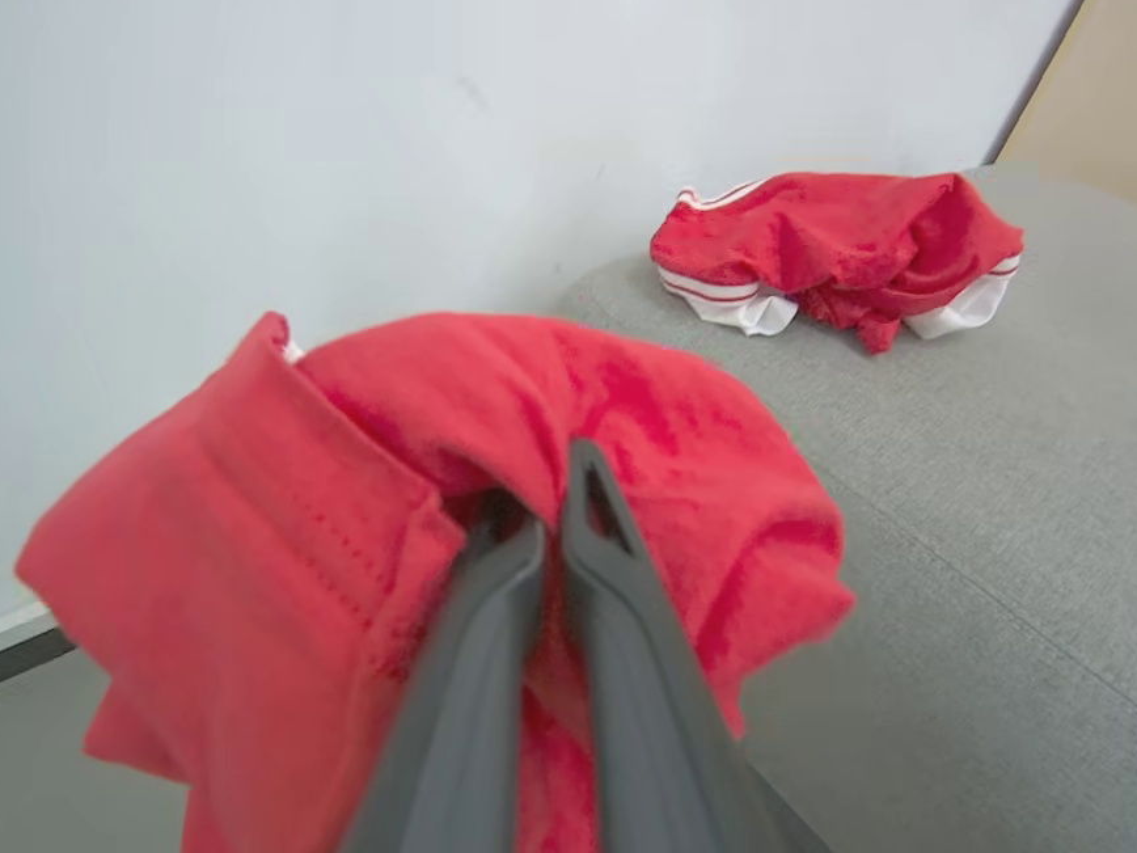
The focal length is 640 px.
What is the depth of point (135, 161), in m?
0.37
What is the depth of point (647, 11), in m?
0.56
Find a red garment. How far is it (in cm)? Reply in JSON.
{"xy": [870, 245], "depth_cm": 40.8}
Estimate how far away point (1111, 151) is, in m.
1.15
